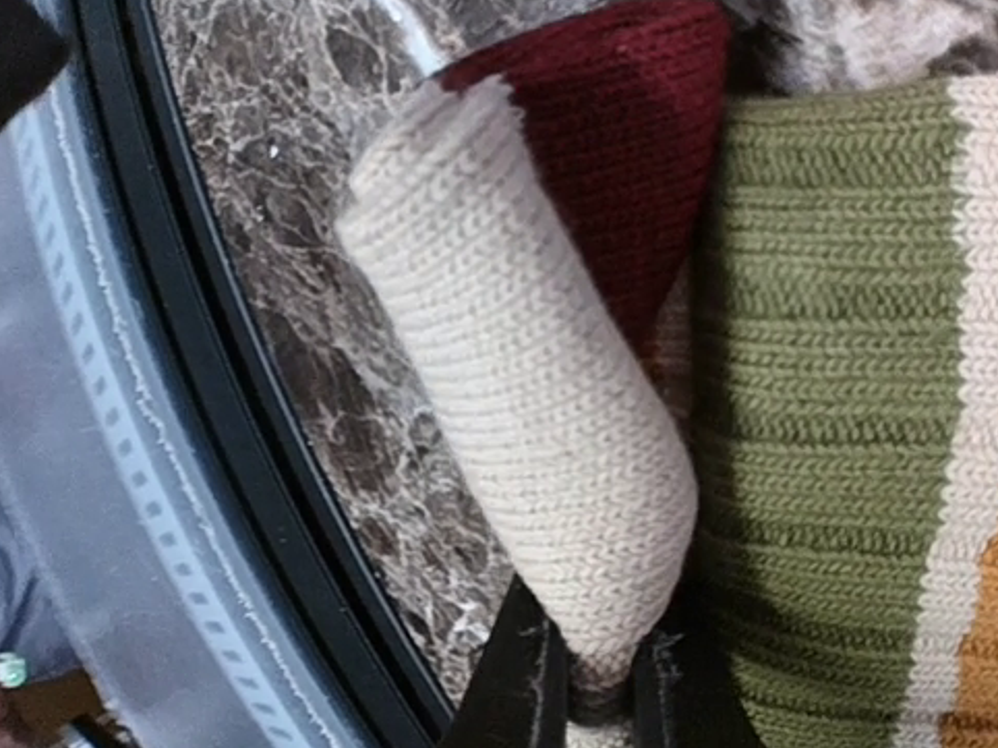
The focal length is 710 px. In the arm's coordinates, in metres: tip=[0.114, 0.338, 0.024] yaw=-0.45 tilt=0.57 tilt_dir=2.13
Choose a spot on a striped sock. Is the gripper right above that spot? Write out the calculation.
Striped sock: at (947, 432)
Going straight down, the gripper lands at: (604, 563)
Gap right in the image: about 0.035 m
Gap up in the image: about 0.022 m
Image right, in the arm's axes = (cos(yaw), sin(yaw)) = (cos(-0.45), sin(-0.45)) = (0.900, -0.435)
Image up, in the arm's axes = (-sin(yaw), cos(yaw)) = (0.435, 0.900)
Move = gap right * image right + gap up * image up = 0.035 * (0.900, -0.435) + 0.022 * (0.435, 0.900) = (0.041, 0.005) m
Goal = tip + move = (0.114, 0.338) + (0.041, 0.005) = (0.155, 0.343) m
Distance to move = sqrt(0.041^2 + 0.005^2) = 0.041 m
Lined up (within 0.02 m)? 0.041 >= 0.02, so no
